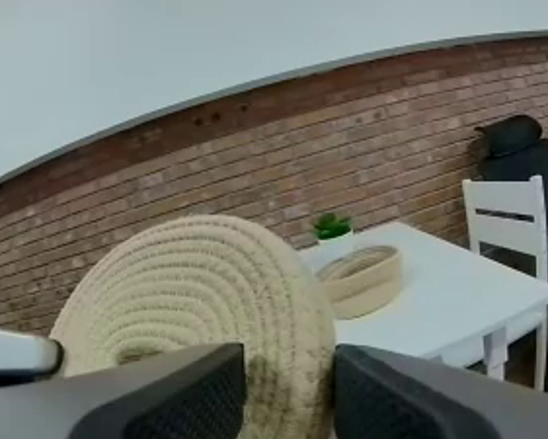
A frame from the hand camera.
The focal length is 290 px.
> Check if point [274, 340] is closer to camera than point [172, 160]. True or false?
true
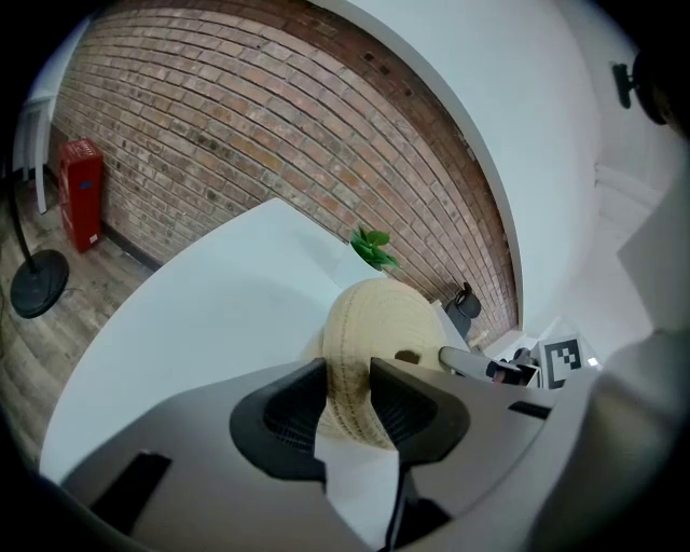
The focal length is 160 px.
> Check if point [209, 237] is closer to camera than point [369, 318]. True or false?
false
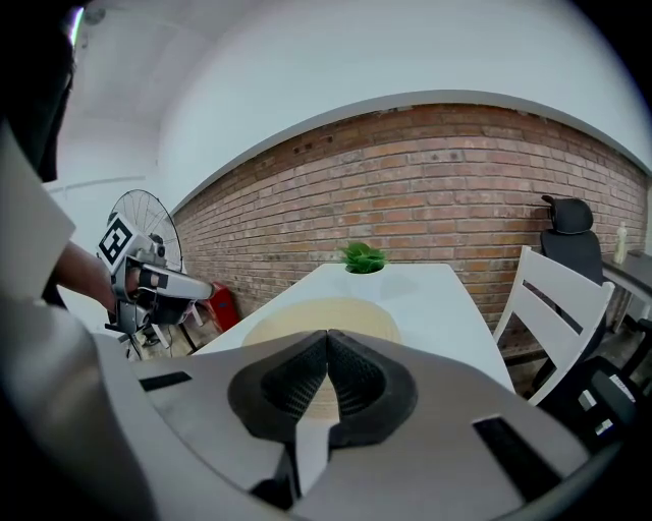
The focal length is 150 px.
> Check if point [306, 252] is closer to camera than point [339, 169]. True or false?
false
